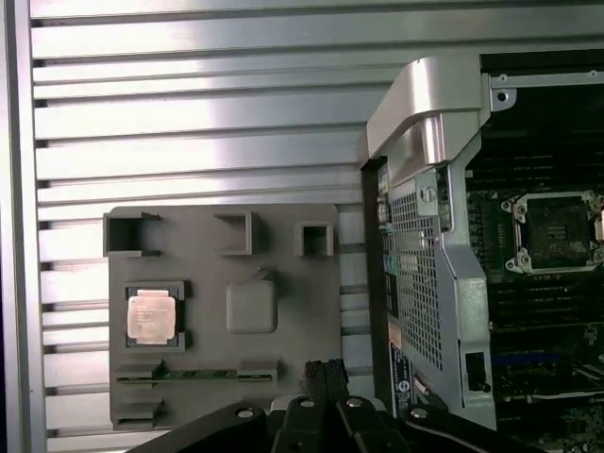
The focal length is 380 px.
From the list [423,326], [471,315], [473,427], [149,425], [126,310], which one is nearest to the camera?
[473,427]

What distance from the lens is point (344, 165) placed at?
1.203 ft

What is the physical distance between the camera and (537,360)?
1.088ft

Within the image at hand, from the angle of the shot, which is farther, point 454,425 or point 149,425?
point 149,425

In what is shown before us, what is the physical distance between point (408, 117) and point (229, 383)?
28.2 centimetres

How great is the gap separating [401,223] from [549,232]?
168mm

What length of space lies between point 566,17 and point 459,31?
110 mm

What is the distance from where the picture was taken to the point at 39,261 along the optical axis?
358mm

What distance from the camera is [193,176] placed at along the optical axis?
36.3 cm

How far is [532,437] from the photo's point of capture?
0.34 meters

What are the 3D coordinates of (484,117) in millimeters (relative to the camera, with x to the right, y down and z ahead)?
(99, -61, 200)

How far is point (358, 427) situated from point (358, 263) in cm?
26.7

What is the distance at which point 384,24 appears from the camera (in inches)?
14.61

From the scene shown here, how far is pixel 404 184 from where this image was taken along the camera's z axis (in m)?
0.27

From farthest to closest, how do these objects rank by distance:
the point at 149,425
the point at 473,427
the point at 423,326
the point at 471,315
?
1. the point at 149,425
2. the point at 423,326
3. the point at 471,315
4. the point at 473,427

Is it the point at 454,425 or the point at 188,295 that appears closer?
the point at 454,425

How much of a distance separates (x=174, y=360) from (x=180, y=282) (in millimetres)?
76

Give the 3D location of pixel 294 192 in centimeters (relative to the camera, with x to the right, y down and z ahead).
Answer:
(-0.5, -3.7, 36.4)

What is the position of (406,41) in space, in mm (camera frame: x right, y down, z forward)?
(106, -188, 371)

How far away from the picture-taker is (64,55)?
36.5 cm

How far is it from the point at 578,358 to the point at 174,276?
0.38 m

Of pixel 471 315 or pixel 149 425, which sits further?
pixel 149 425

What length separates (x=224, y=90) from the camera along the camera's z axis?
1.202 ft
